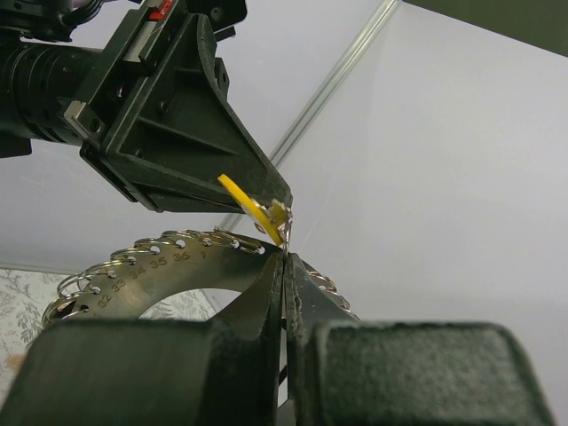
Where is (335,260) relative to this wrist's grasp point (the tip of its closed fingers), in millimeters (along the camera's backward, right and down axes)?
(-654, 113, 82)

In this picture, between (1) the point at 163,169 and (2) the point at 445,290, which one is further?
(2) the point at 445,290

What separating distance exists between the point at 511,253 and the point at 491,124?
25.8cm

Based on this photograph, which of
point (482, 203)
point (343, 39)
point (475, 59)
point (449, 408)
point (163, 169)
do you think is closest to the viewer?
point (449, 408)

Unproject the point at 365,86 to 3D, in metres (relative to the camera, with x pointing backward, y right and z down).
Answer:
(-0.863, 0.195, -0.326)

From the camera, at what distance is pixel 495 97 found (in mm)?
692

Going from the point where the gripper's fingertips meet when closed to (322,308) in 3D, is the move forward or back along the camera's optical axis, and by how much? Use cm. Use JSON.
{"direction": "back", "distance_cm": 6.2}

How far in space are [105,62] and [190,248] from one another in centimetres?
9.6

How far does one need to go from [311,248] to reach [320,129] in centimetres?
31.2

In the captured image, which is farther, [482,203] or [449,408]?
[482,203]

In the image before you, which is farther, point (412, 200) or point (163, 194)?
point (412, 200)

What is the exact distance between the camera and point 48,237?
2.271 ft

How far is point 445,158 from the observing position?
0.720m

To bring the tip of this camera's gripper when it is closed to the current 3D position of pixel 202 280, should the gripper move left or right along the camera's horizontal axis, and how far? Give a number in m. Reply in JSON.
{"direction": "left", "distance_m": 0.041}

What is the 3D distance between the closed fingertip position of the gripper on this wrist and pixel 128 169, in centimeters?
8.1

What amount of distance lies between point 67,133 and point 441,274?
0.664 metres

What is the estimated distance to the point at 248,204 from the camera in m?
0.148

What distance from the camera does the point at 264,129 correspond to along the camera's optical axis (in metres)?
0.880

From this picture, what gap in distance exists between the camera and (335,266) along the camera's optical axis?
2.623 feet

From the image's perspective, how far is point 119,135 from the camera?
153mm

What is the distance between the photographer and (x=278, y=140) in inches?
36.70

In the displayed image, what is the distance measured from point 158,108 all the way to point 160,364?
6.27 inches

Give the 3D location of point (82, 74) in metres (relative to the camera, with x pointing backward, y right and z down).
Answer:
(-0.175, -0.104, -0.073)

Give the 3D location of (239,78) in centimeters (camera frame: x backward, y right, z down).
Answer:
(-75.2, -10.4, -30.1)

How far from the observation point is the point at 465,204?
26.74 inches

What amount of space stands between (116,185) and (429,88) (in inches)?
30.38

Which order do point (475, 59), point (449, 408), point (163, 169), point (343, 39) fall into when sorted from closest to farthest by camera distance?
point (449, 408) < point (163, 169) < point (475, 59) < point (343, 39)
